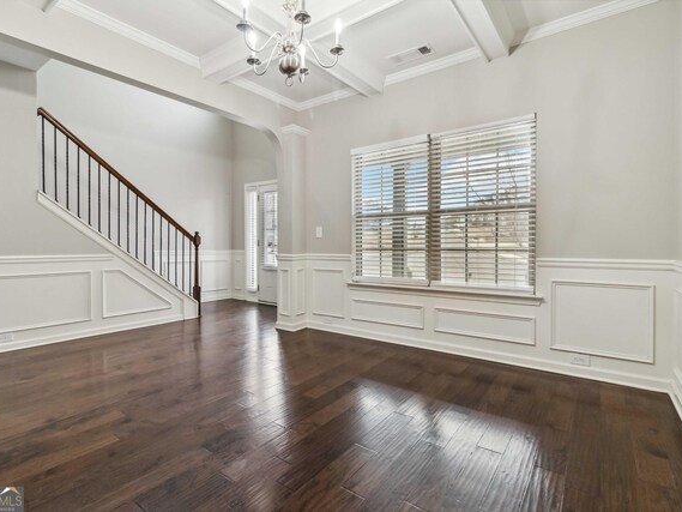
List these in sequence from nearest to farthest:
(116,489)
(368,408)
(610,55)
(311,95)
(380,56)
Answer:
(116,489)
(368,408)
(610,55)
(380,56)
(311,95)

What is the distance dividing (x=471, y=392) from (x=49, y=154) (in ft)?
19.0

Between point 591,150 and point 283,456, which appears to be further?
point 591,150

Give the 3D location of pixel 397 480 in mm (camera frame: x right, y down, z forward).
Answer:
(259, 1039, 1638)

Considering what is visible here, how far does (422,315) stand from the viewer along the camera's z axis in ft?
12.1

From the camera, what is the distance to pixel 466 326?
3.44 m

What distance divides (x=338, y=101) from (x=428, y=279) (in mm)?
2375

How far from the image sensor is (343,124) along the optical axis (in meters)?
4.20

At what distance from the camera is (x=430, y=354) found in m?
3.51

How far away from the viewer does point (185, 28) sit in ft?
9.32

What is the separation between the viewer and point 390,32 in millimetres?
3000

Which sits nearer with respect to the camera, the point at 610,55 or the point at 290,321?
the point at 610,55

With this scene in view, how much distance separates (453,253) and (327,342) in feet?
5.40

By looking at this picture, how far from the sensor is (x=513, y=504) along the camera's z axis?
1506 mm

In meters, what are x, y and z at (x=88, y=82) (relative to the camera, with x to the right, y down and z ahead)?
(-3.74, -2.57, 5.09)

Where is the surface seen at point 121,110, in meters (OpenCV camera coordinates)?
(-3.49, -2.30, 5.48)

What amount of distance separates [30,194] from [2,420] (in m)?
2.51

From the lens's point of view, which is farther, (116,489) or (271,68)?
(271,68)

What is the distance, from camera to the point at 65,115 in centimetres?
485

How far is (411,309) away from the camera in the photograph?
12.4 ft

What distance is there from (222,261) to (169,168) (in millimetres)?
1969

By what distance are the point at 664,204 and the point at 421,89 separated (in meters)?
2.27

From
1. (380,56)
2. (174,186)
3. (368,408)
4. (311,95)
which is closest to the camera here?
(368,408)
